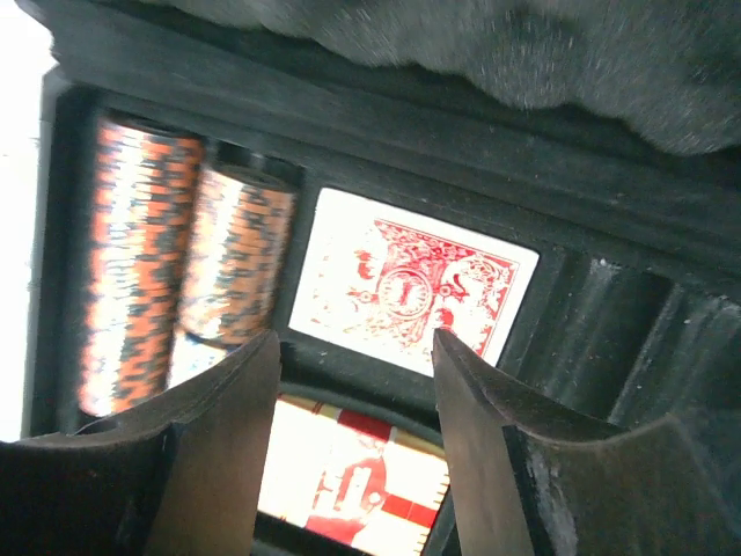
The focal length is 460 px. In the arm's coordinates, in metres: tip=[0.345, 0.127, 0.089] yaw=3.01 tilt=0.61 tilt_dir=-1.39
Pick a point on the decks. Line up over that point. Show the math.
Decks: at (411, 290)
Where the gripper would land: (384, 295)
Gap right in the picture ≈ 0.012 m
Gap up in the picture ≈ 0.003 m
Picture right, in the arm's axes = (cos(yaw), sin(yaw)) = (cos(3.01), sin(3.01)) = (-0.991, 0.131)
Picture up, in the arm's axes = (-sin(yaw), cos(yaw)) = (-0.131, -0.991)
Move = gap right × picture right + gap up × picture up = 0.012 × (-0.991, 0.131) + 0.003 × (-0.131, -0.991) = (-0.012, -0.001) m
Goal = tip + move = (0.345, 0.127) + (-0.012, -0.001) = (0.333, 0.126) m
Distance to move = √((-0.012)² + (-0.001)²) = 0.012 m
Lined up before moving (within 0.02 m)? 0.012 < 0.02, so yes
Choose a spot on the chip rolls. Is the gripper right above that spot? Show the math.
Chip rolls: at (174, 278)
Where the gripper would land: (384, 295)
Gap right in the picture ≈ -0.094 m
Gap up in the picture ≈ 0.006 m
Picture right, in the arm's axes = (cos(yaw), sin(yaw)) = (cos(3.01), sin(3.01)) = (-0.991, 0.131)
Picture up, in the arm's axes = (-sin(yaw), cos(yaw)) = (-0.131, -0.991)
Move = gap right × picture right + gap up × picture up = -0.094 × (-0.991, 0.131) + 0.006 × (-0.131, -0.991) = (0.092, -0.018) m
Goal = tip + move = (0.345, 0.127) + (0.092, -0.018) = (0.437, 0.109) m
Distance to move = √(0.092² + (-0.018)²) = 0.094 m
Lined up (within 0.02 m)? 0.094 ≥ 0.02, so no
